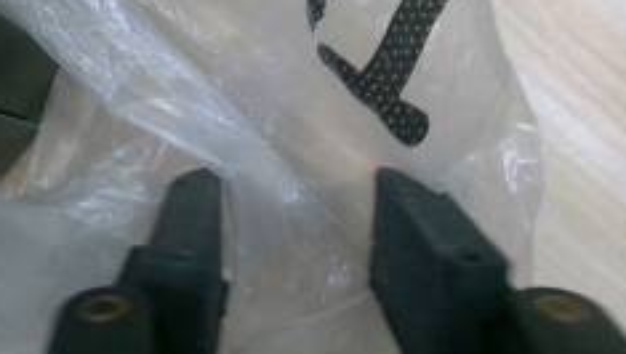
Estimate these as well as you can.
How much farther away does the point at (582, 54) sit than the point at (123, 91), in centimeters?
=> 2.7 centimeters
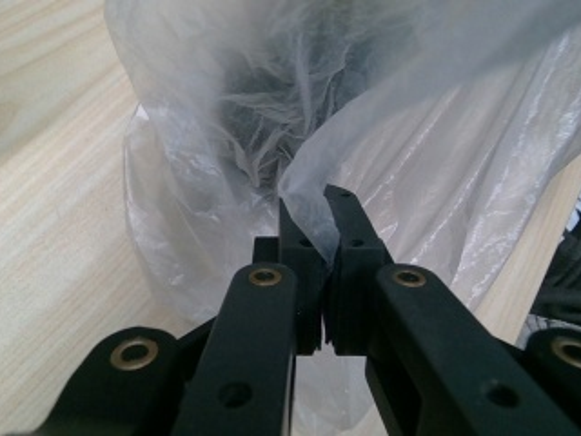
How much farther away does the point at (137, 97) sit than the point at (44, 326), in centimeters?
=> 3.8 centimeters
